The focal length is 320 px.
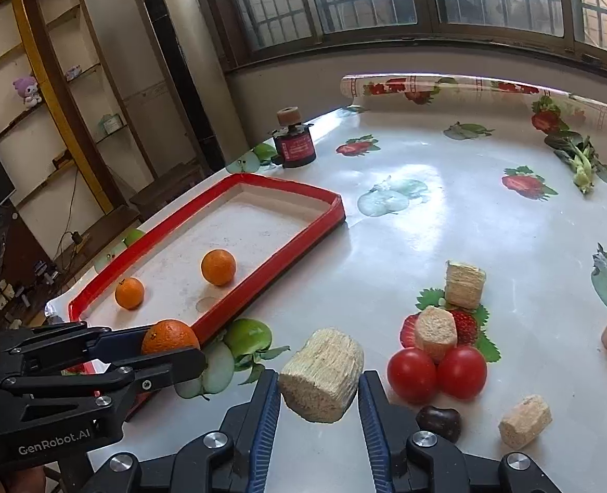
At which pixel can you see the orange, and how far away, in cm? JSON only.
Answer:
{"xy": [169, 336], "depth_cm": 16.4}

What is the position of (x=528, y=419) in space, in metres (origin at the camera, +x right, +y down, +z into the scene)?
(0.124, 0.090, 0.124)

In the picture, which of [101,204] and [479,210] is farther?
[101,204]

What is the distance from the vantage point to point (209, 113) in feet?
6.110

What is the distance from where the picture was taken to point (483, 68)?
1.021 metres

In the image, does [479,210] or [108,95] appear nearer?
[479,210]

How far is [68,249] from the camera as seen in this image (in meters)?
1.700

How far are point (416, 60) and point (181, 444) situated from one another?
5.044ft

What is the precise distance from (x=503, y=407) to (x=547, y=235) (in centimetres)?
19.5

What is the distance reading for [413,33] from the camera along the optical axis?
3.959 ft

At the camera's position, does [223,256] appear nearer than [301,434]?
No

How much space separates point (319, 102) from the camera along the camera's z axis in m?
1.721

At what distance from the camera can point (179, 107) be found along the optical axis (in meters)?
1.854

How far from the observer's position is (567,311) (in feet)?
0.613

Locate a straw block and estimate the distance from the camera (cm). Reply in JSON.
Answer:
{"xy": [322, 374], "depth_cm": 10.9}

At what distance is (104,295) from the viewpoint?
0.355m

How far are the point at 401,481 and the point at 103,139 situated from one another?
7.415 ft

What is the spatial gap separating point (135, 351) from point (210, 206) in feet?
0.969

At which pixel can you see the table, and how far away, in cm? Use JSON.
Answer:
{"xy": [491, 209], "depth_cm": 30.3}

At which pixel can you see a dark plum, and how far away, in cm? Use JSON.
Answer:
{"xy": [439, 421], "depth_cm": 14.1}

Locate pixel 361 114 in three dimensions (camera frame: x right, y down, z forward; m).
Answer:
(0.120, -0.289, 0.644)
